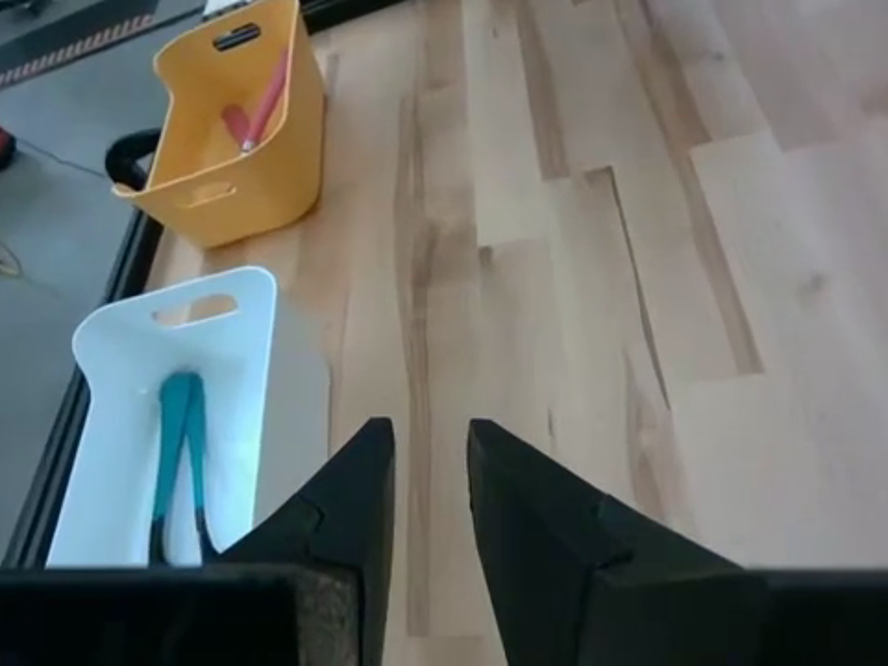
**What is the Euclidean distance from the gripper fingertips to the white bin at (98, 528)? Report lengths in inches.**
Around 11.4 in.

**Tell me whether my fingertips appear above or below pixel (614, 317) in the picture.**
Below.

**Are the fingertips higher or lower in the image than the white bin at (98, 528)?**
Higher.

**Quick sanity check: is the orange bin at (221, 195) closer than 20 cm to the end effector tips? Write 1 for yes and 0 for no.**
0

